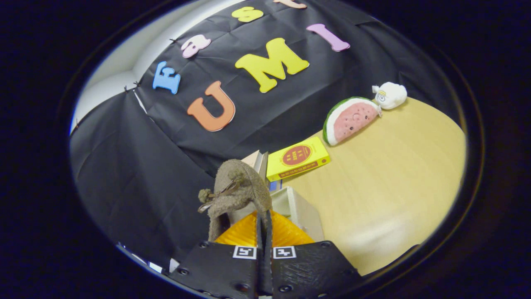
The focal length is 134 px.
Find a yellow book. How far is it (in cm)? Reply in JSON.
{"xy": [297, 159], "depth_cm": 54.1}
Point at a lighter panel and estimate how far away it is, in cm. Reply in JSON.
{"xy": [257, 159], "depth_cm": 67.0}
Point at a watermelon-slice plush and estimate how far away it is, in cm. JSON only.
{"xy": [349, 120], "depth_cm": 46.6}
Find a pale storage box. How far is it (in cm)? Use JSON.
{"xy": [298, 206], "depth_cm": 25.7}
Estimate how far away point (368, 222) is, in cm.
22.4
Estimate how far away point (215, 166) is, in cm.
104.7
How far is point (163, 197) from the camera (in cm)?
67.0
